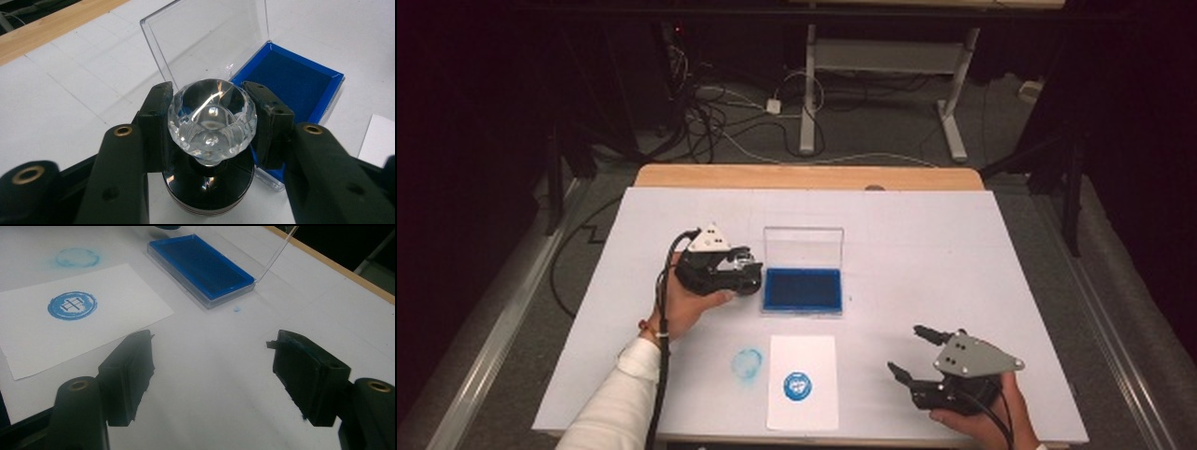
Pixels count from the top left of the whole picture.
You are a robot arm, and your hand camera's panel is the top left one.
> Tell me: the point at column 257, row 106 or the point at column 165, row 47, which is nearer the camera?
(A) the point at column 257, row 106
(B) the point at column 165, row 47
A
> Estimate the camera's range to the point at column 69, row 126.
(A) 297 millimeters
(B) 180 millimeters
B
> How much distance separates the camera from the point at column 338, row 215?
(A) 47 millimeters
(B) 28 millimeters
A
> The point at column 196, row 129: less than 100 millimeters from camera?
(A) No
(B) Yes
B
